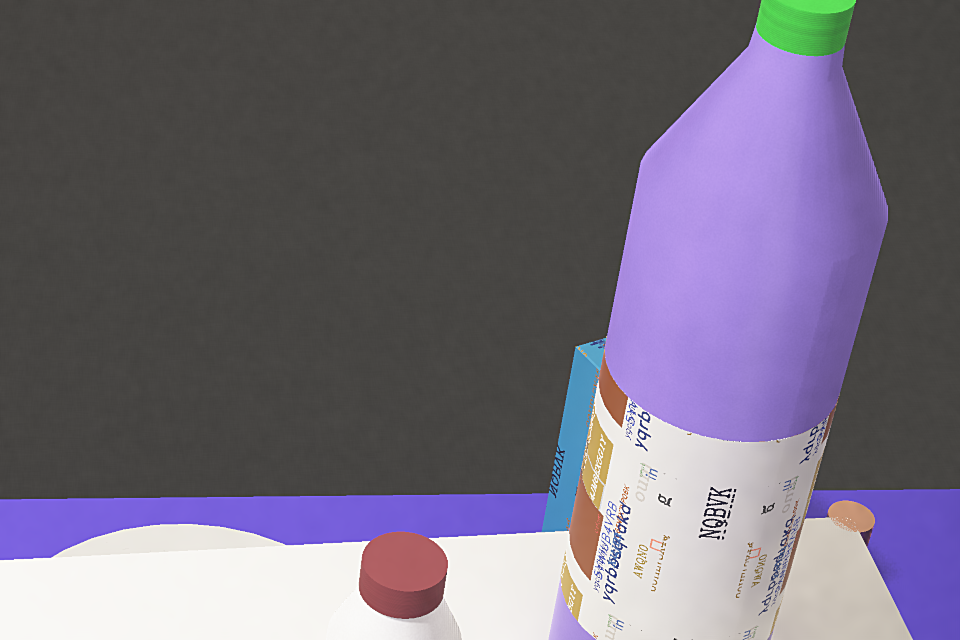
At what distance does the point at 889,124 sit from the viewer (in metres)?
2.940

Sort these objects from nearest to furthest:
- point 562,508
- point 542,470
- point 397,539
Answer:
point 397,539
point 562,508
point 542,470

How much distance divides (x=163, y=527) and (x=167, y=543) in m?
0.011

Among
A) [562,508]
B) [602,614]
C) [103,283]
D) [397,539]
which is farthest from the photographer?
[103,283]

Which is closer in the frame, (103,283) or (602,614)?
(602,614)

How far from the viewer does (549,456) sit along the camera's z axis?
2290mm

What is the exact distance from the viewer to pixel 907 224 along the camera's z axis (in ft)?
8.997

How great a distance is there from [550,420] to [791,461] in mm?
1559

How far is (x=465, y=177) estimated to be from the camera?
2.707 metres

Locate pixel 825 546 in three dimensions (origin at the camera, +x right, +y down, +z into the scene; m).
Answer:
(0.154, 0.101, 0.964)

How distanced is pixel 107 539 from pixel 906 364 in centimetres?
149.0

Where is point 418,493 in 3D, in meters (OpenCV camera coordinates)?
(-0.063, 0.177, 2.218)

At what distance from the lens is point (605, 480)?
0.807m

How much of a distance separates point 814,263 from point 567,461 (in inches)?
16.99

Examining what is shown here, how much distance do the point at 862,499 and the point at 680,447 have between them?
0.567 m

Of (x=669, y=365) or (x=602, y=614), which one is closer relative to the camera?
(x=669, y=365)

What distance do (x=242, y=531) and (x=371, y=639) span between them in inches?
18.20

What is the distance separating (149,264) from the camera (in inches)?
97.62

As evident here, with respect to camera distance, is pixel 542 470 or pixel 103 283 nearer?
pixel 542 470

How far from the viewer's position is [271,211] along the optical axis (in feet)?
8.514

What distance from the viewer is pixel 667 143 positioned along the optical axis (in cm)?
74.6

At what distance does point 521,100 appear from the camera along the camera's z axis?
2874 mm

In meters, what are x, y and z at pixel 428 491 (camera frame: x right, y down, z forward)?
(-0.053, 0.176, 2.222)
